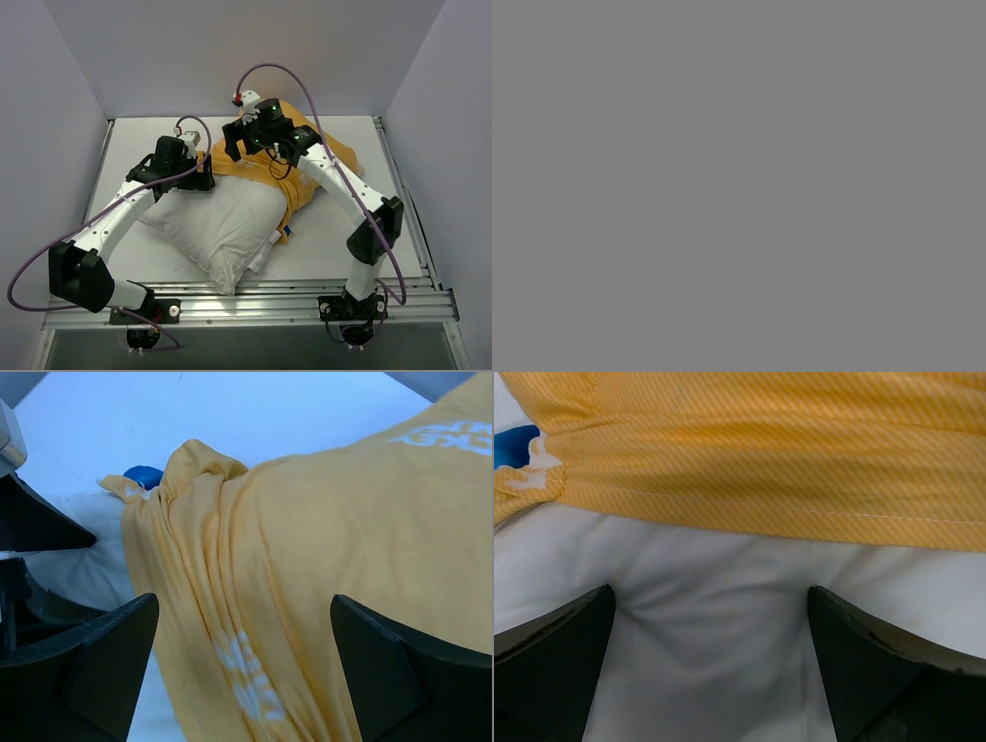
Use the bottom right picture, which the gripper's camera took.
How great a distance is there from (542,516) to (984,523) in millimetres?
187

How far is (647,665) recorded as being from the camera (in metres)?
0.151

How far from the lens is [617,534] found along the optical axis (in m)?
0.151

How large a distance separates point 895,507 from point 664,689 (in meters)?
0.121

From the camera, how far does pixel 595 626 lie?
127mm

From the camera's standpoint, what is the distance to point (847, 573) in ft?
0.487

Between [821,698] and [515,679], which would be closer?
[515,679]

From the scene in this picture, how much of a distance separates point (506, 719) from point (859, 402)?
0.149 metres

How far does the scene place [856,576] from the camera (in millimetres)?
148

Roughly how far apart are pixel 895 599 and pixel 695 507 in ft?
0.295

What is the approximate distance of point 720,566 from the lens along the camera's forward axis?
14.9cm

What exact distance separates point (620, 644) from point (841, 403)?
0.134m

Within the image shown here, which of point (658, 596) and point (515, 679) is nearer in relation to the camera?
point (515, 679)

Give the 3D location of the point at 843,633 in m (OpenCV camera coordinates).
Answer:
(0.031, 0.023, 0.109)

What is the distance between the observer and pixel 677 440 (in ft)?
0.467

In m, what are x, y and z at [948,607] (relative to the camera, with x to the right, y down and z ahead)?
(0.082, 0.020, 0.144)

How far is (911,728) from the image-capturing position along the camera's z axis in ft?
0.235

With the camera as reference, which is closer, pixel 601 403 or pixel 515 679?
pixel 515 679

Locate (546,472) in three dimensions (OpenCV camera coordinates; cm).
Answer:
(-8.6, -3.8, 15.2)

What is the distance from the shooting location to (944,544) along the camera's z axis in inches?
5.69
